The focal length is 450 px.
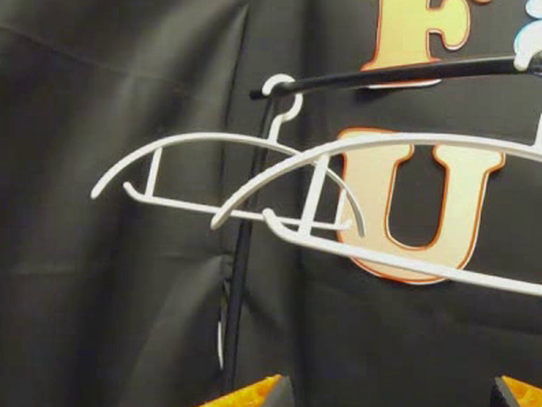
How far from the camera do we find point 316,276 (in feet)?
2.773

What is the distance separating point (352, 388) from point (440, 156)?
51.9cm

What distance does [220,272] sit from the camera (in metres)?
0.950

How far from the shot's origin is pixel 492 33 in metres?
0.666

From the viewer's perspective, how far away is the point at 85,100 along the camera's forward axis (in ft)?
2.163

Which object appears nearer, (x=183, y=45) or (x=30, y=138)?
(x=30, y=138)

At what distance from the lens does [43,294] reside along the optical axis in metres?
0.610

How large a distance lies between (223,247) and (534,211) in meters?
0.657

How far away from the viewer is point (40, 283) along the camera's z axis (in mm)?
607

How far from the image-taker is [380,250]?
29.72 inches

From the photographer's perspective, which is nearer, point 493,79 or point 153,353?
point 493,79

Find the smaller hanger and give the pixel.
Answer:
(219, 178)

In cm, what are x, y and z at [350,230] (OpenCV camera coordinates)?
(14.5, 5.7, 79.8)

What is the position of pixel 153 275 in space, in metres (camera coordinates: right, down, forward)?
(-0.238, 0.158, 0.836)

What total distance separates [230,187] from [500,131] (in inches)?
23.52

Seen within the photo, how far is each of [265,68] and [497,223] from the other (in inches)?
25.07

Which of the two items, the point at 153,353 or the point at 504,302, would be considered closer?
the point at 504,302

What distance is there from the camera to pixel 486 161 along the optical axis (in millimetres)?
646
